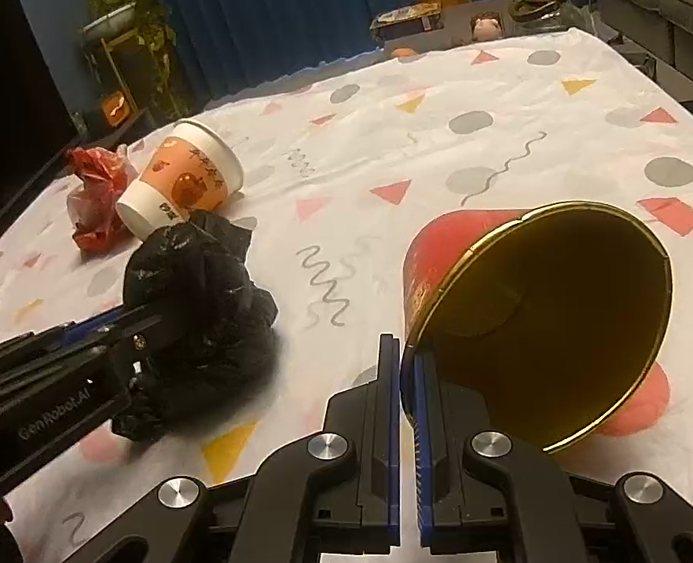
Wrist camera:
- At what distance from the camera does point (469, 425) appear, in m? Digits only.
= 0.089
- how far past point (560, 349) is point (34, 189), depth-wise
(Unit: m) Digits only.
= 1.475
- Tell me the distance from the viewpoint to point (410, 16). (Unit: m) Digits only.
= 1.476
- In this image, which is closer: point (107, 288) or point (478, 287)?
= point (478, 287)
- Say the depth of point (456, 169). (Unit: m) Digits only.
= 0.294
